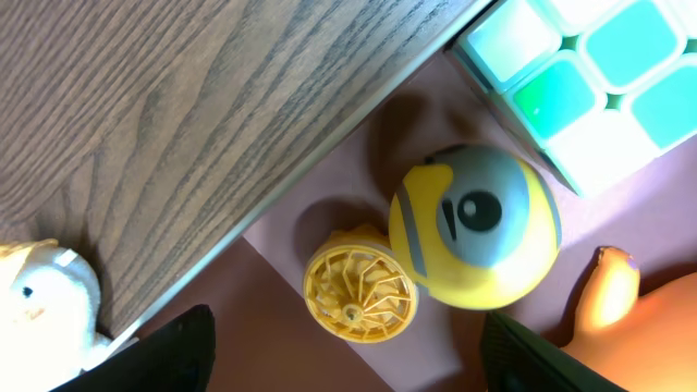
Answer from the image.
The left-right offset of the duck plush seen at (51, 343) with respect to the end effector is 6 inches left.
In the eye-in-hand camera, the up/down gap between the gripper's aim and the duck plush seen at (51, 343) is 3 inches down.
